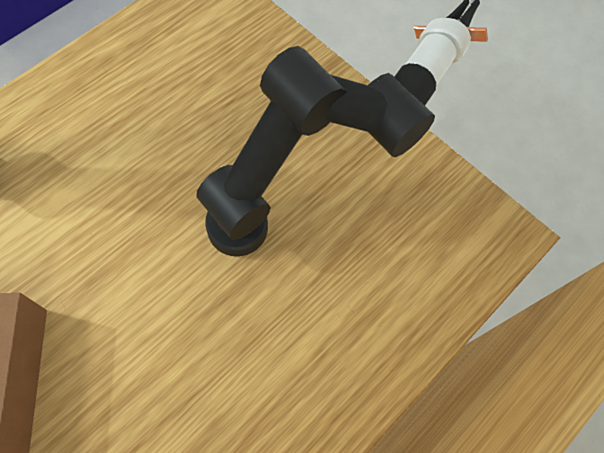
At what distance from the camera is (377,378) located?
797mm

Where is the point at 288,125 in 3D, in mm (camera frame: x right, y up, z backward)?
(-16, 123, -673)

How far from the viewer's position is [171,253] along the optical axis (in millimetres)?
857

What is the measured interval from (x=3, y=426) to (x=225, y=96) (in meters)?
0.606

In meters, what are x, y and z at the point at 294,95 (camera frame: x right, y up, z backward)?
(-0.009, 0.151, -0.640)

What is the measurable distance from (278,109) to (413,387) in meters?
0.436

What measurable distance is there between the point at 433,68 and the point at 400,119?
10.5cm

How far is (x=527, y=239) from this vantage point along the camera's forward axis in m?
0.893

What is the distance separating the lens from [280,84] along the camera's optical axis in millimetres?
647

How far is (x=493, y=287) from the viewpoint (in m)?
0.859

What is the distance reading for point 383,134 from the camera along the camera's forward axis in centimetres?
68.9

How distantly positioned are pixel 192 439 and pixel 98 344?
0.635ft

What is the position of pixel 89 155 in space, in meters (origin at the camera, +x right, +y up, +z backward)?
(-0.353, 0.119, -0.917)

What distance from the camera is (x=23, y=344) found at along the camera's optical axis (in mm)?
732

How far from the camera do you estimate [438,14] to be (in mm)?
2178

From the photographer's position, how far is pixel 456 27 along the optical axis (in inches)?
29.33
